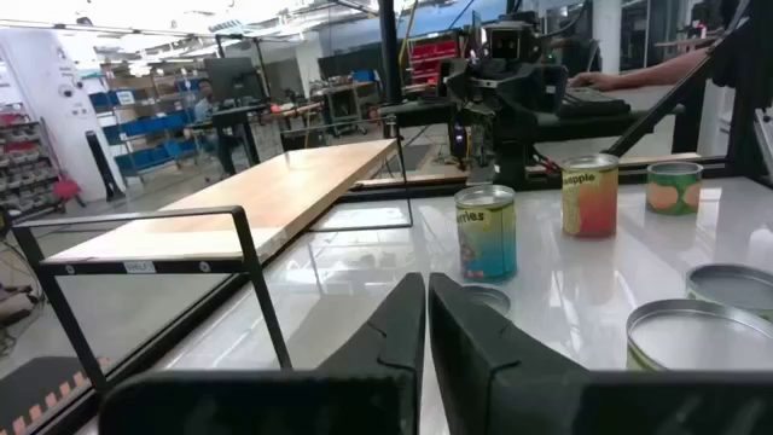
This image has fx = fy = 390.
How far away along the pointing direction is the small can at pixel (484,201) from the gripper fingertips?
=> about 30.3 cm
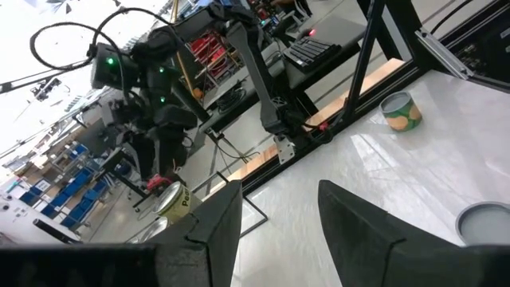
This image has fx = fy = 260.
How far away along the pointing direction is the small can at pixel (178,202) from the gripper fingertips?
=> about 25.9 cm
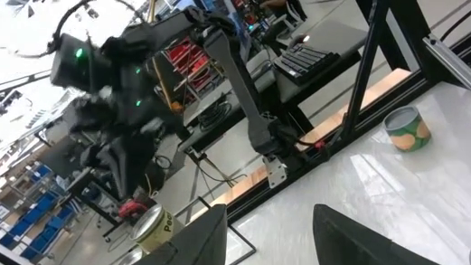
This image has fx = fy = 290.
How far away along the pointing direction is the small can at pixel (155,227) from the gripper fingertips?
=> about 26.3 cm
